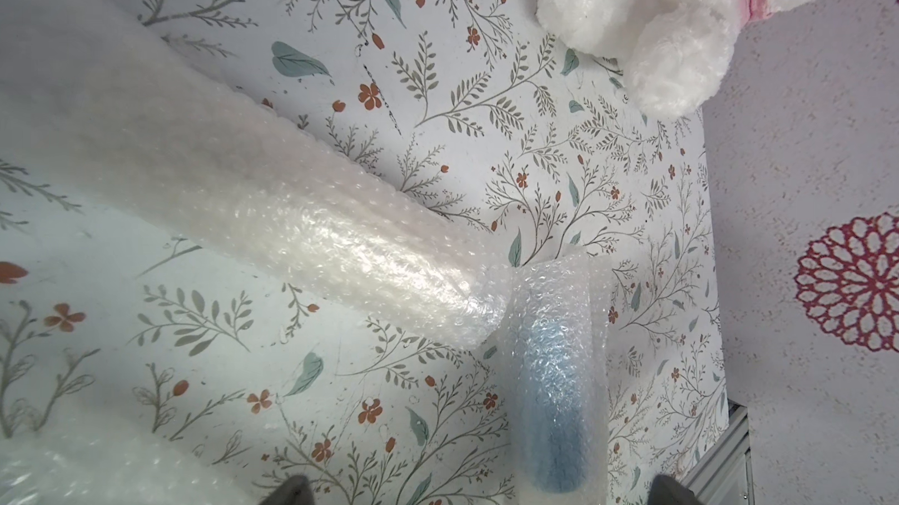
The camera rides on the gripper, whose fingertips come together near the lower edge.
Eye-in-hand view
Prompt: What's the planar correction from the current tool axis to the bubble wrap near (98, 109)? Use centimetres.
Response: left 14.2 centimetres, up 8.0 centimetres

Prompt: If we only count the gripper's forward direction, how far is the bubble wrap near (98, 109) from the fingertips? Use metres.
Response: 0.087 metres

